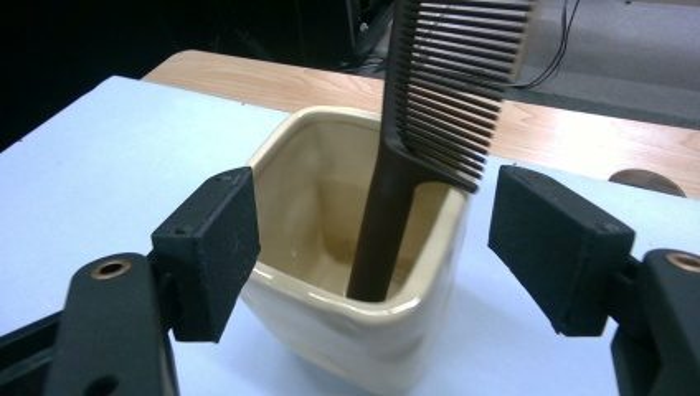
Say how far the comb near 430,124 is from the cup near 373,342. A rough figure will do. Use a full sentence.
Taking depth into account, the comb near 430,124 and the cup near 373,342 are 7cm apart.
Given the comb near 430,124 and the cup near 373,342, return the one farther from the camera. Use a full sentence.
For the comb near 430,124 versus the cup near 373,342, the deeper object is the comb.
Has the spot at pixel 23,111 got more than 200cm of space between it and the camera?
No
If I'm looking through this camera, how far away is the spot at pixel 83,109? A rough figure will do. Use a full sentence.
The z-distance from the camera to the spot at pixel 83,109 is 39cm.
Is the distance from the camera to the spot at pixel 398,185 greater than the distance to the spot at pixel 99,212?
No
Is it more than 20cm from the camera to the spot at pixel 436,106?
No
With the spot at pixel 449,117 as zero, what's the depth of the spot at pixel 572,131? A rough figure will do. Use a full sentence.
The depth of the spot at pixel 572,131 minus the depth of the spot at pixel 449,117 comes out to 19cm.
